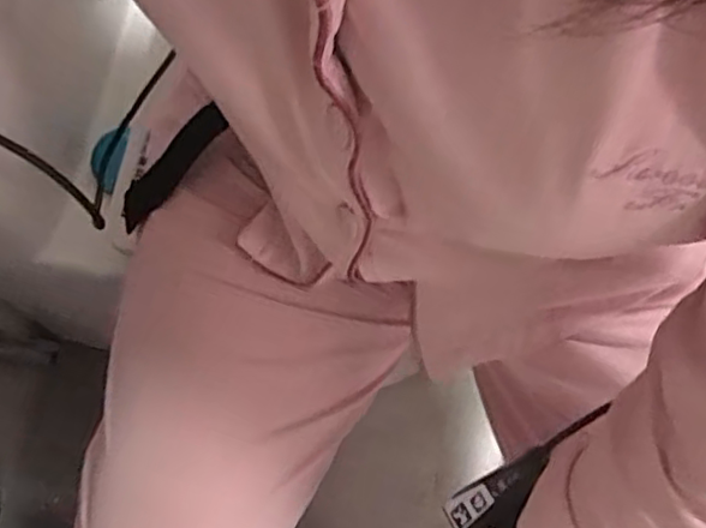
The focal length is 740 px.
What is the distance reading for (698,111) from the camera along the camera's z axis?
20.0 cm

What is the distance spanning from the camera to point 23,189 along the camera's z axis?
567 millimetres

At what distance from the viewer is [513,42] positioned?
0.209 metres

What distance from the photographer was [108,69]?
2.135 ft

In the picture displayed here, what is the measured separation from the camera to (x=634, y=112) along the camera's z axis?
0.670 feet

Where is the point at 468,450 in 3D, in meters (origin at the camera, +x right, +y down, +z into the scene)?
(0.147, 0.246, 0.933)

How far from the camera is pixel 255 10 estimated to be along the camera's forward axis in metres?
0.264

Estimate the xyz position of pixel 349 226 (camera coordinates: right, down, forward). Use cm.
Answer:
(-0.3, -1.4, 34.7)

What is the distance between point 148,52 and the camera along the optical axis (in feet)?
2.222

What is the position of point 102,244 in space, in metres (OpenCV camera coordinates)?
(-0.208, -0.012, 0.607)

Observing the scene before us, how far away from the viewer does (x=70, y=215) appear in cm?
59.4

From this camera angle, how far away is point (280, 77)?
286 millimetres
